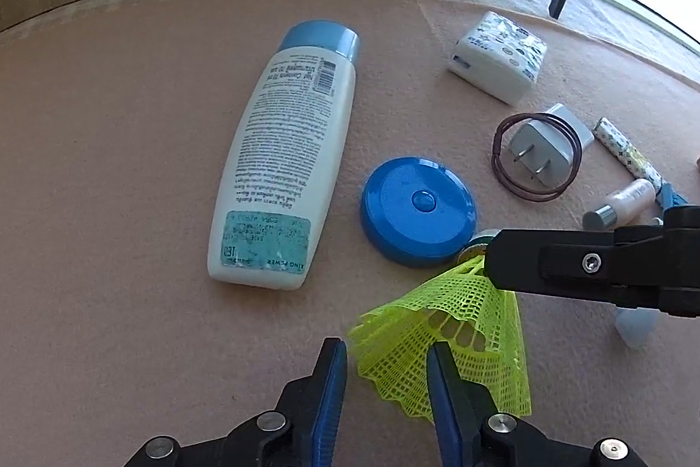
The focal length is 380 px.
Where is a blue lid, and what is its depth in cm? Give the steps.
Location: (416, 207)
Opposite edges: (375, 170), (457, 252)
Size in pixels = sqrt((457 - 375)^2 + (252 - 170)^2) = 116 px
Physical size: about 4.8 cm
Depth = focal length * physical size / size in pixels = 380 * 4.8 / 116 = 15.7 cm
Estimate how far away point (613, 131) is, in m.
0.228
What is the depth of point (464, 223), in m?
0.154
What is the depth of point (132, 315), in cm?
11.8
